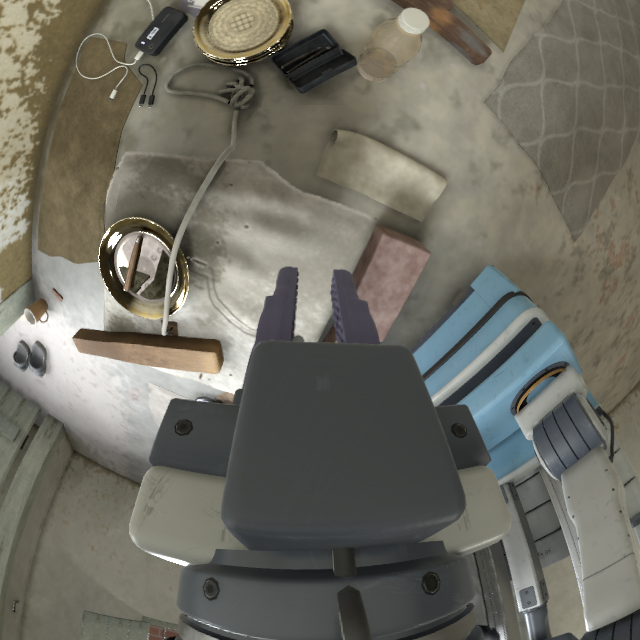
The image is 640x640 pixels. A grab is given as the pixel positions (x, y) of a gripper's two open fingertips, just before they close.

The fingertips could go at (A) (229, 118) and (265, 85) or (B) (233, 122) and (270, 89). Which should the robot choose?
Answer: A

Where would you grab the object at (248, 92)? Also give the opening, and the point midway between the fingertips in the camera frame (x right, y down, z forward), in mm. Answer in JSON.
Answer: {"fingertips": [[234, 75], [244, 113]], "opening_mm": 80, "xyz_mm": [-139, -389, 345]}

